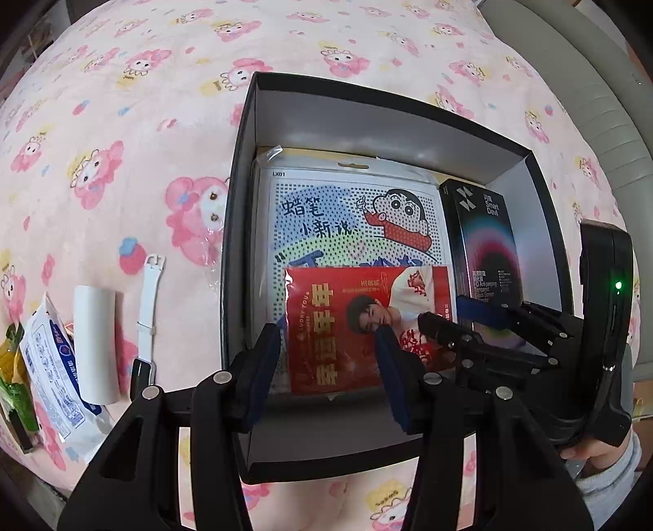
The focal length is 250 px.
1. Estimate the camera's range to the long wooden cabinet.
I don't see any long wooden cabinet in this image.
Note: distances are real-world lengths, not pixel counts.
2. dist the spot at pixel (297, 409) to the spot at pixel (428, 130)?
0.248m
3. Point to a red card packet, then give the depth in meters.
(351, 327), 0.171m
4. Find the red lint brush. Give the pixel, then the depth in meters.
The camera can't see the red lint brush from here.
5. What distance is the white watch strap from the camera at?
0.168m
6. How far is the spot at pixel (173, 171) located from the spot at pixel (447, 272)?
0.266m
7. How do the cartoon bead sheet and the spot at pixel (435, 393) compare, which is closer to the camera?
The spot at pixel (435, 393)
